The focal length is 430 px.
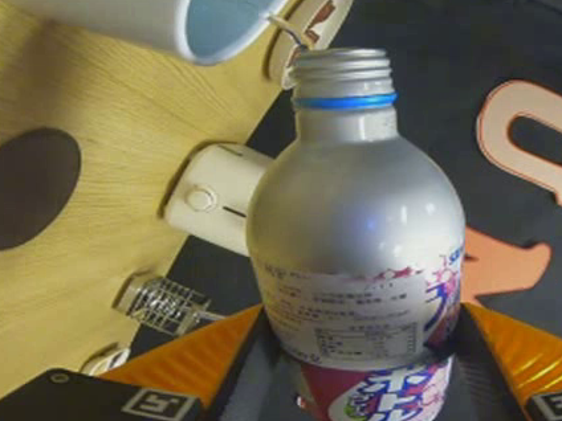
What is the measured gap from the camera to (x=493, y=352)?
0.335ft

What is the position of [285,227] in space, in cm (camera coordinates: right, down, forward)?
(0.1, 0.5, 10.7)

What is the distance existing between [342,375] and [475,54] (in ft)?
2.866

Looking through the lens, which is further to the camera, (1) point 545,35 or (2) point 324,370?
(1) point 545,35

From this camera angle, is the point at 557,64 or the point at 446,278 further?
the point at 557,64

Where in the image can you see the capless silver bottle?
[357, 233]

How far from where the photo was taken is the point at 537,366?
0.091 meters

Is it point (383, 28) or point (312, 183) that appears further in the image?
point (383, 28)

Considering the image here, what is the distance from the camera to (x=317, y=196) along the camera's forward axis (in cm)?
10.3

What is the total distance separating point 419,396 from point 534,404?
6.2 centimetres

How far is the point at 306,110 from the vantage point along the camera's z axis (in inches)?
4.16

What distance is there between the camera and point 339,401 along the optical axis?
0.422 ft

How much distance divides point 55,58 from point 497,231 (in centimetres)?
86.1

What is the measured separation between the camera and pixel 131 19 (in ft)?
0.325

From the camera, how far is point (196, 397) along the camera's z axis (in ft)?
0.287

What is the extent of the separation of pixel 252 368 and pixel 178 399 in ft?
0.117

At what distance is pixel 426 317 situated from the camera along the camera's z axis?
11.1 cm

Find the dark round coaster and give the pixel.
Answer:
(20, 188)

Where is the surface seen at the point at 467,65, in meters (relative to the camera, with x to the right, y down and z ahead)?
(0.379, -0.341, 0.787)
